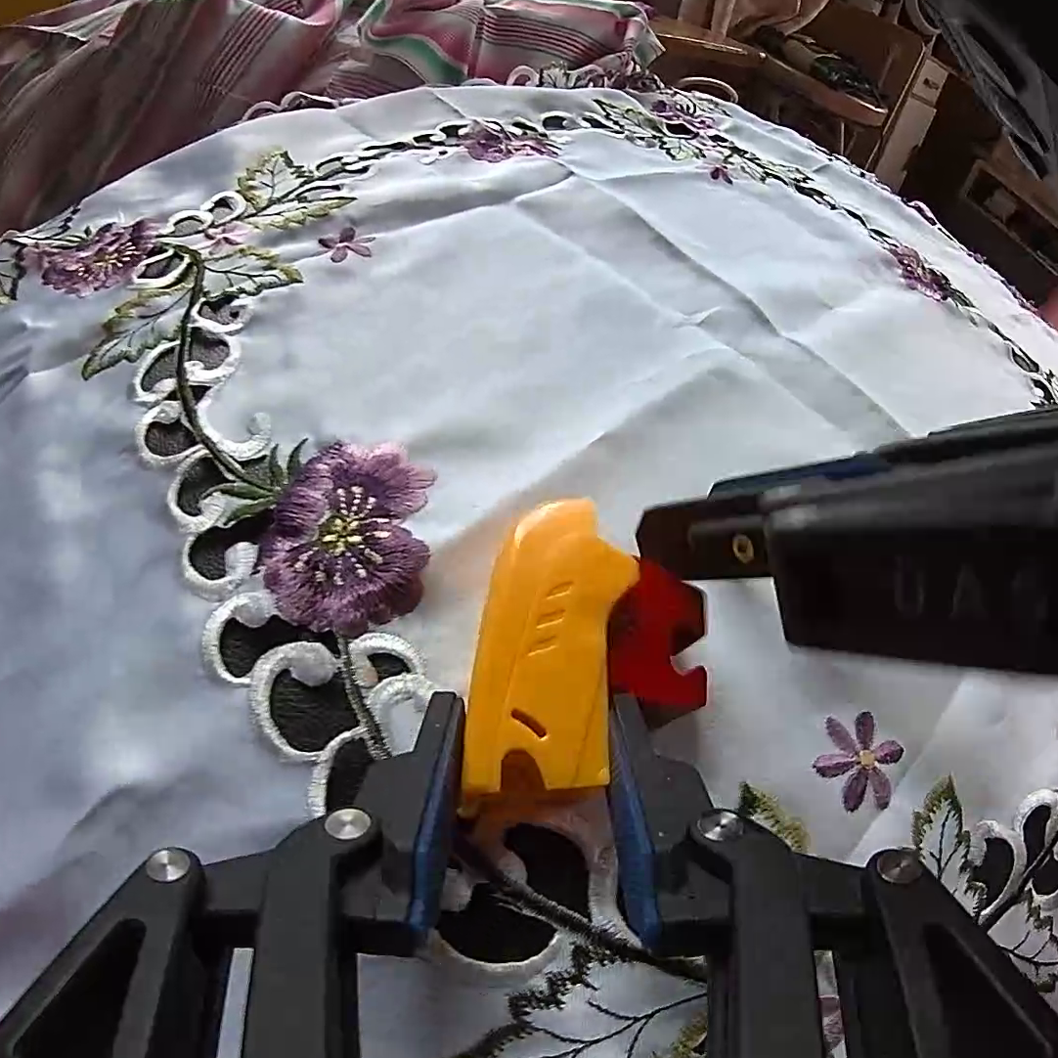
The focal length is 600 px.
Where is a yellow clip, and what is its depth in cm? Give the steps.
Pixel: (537, 682)
Opposite edges: (477, 648), (605, 666)
Apparent span = sqrt((605 - 477)^2 + (666 - 648)^2) = 129 px
Real span: about 2.6 cm
Distance = focal length * real span / apparent span = 600 * 2.6 / 129 = 12.1 cm
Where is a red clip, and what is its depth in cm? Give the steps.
Pixel: (657, 620)
Opposite edges: (653, 564), (659, 726)
Apparent span = sqrt((659 - 653)^2 + (726 - 564)^2) = 162 px
Real span: about 3.8 cm
Distance = focal length * real span / apparent span = 600 * 3.8 / 162 = 14.1 cm
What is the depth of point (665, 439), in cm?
18.7
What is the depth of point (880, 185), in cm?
42.6
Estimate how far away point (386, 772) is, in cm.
9.2
